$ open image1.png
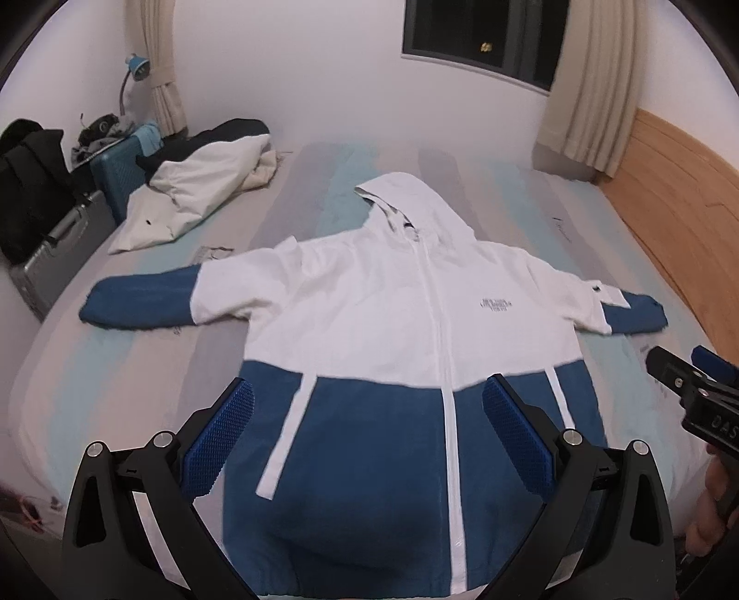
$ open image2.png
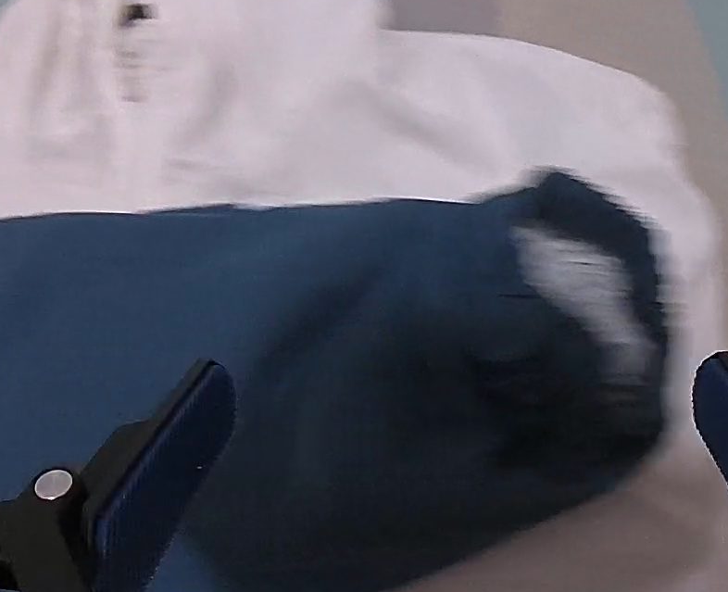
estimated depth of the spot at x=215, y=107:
26 cm
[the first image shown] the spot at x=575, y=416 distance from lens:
33 cm
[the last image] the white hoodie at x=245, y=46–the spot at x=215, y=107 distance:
4 cm
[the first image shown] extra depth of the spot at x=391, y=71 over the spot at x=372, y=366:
43 cm
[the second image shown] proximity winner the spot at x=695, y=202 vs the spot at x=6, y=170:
the spot at x=695, y=202
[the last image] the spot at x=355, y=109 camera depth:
25 cm
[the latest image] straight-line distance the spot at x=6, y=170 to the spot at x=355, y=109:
20 cm
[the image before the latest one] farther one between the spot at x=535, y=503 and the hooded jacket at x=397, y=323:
the hooded jacket at x=397, y=323
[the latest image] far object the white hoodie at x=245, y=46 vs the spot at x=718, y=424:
the white hoodie at x=245, y=46
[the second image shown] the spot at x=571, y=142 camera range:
24 cm
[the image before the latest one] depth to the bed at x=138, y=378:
33 cm
